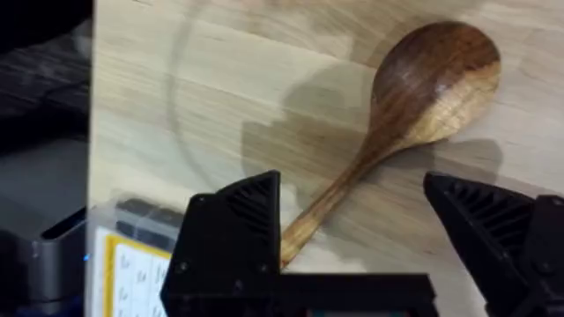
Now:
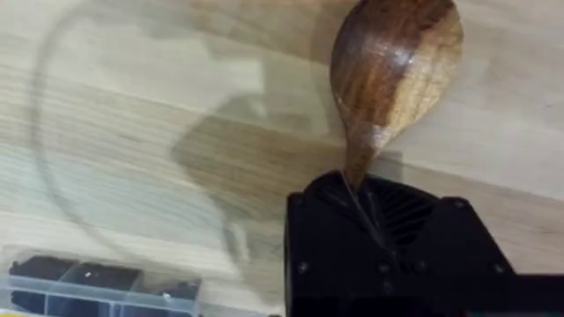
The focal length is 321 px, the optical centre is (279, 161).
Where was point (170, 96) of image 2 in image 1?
[228, 85]
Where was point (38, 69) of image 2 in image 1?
[138, 62]
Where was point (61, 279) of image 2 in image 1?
[146, 217]
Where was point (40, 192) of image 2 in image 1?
[137, 152]
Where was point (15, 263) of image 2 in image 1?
[119, 201]
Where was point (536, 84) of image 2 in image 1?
out of view
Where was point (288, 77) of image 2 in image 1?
[322, 71]
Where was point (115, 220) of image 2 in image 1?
[185, 178]
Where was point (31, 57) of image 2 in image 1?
[134, 53]
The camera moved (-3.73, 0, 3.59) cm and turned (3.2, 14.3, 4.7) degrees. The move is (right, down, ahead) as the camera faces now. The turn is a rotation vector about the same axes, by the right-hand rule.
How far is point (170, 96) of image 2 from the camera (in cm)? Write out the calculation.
Same point in image 1: (228, 85)
Lens distortion: small
Corrected for the turn = (228, 85) rotated by (-3.2, -14.3, -4.7) degrees = (136, 107)
Shift in x = 136 − 170 = -34 px
Pixels from centre = 136 − 279 = -143 px
Depth = (focal length × move right − pixels from centre × move ahead) ÷ shift = (321 × (-3.73) − (-143) × 3.59) ÷ (-34) = (-1197.33 − (-513.37)) ÷ (-34) = -683.96 ÷ (-34) = 20.1 cm
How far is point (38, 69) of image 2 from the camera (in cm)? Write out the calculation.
Same point in image 1: (138, 62)
Lens distortion: small
Corrected for the turn = (138, 62) rotated by (-3.2, -14.3, -4.7) degrees = (23, 84)
Shift in x = 23 − 38 = -15 px
Pixels from centre = 23 − 279 = -256 px
Depth = (focal length × move right − pixels from centre × move ahead) ÷ shift = (321 × (-3.73) − (-256) × 3.59) ÷ (-15) = (-1197.33 − (-919.04)) ÷ (-15) = -278.29 ÷ (-15) = 18.6 cm
